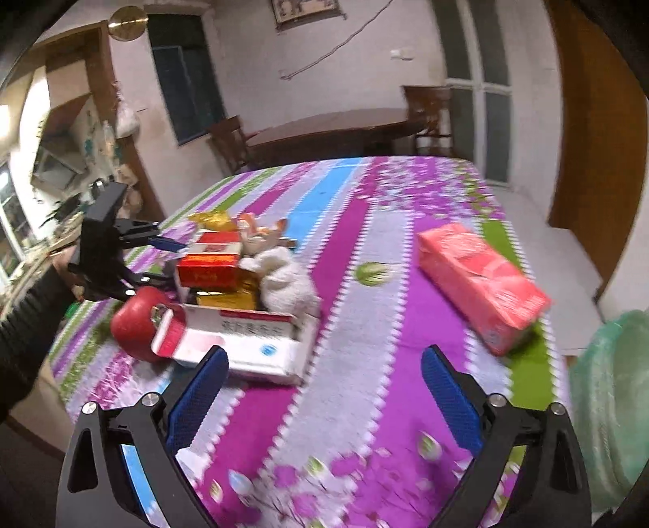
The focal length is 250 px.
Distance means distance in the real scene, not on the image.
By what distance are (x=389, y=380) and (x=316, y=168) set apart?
544mm

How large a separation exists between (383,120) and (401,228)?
1.07 m

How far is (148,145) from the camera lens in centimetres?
112.5

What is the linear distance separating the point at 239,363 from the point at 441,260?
0.588ft

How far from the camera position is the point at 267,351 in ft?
0.58

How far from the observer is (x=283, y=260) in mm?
215

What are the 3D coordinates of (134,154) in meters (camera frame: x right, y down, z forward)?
(-1.148, -0.737, 1.046)

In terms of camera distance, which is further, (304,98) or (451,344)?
(304,98)

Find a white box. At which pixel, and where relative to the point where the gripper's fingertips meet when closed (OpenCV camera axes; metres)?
[248, 345], offset (-0.059, 0.016, 0.049)

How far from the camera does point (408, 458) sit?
0.11 m

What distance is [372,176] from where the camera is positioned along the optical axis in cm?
46.4

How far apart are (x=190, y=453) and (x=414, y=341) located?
0.19 metres

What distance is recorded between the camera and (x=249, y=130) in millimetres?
2131

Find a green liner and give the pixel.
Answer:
[613, 406]

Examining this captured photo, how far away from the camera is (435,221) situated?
0.30 meters

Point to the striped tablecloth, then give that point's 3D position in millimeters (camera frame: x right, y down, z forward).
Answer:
(365, 427), at (26, 95, 136)

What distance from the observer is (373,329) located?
7.70 inches

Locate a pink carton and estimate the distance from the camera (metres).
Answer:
(483, 280), 0.163 metres

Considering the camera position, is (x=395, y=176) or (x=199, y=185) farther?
(x=199, y=185)

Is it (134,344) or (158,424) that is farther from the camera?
(134,344)

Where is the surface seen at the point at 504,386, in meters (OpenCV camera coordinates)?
(0.127, 0.077, 0.129)
